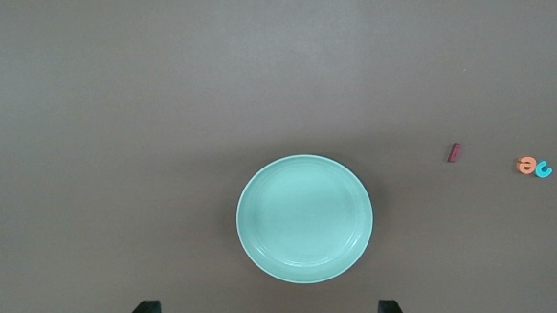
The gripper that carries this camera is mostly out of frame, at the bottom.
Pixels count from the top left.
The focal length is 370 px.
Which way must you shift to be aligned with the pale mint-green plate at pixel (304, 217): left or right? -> I'm going with right.
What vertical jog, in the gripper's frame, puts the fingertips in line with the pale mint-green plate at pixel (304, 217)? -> It's 4.5 cm down in the gripper's frame.
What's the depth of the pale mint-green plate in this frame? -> 55.7 cm or so.
